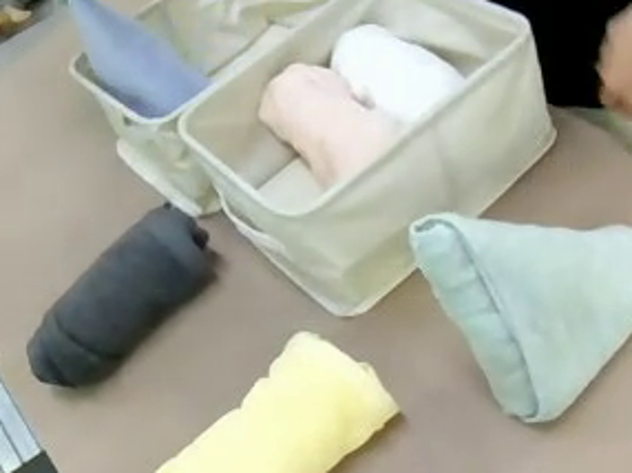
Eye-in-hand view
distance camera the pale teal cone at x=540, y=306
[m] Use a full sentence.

The z-distance from the camera to the pale teal cone at x=540, y=306 is 0.516 m.

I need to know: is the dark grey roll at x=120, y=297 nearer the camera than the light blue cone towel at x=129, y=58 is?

yes

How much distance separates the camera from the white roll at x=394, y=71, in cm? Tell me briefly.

The depth of the white roll at x=394, y=71 is 75.1 cm.

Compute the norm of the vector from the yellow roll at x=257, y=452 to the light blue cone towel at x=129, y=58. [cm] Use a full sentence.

The distance separating the yellow roll at x=257, y=452 and the light blue cone towel at x=129, y=58 is roughly 46.9 cm.

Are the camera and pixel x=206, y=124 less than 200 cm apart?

yes

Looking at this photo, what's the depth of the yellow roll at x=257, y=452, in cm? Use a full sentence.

The yellow roll at x=257, y=452 appears at a camera distance of 57.1 cm.

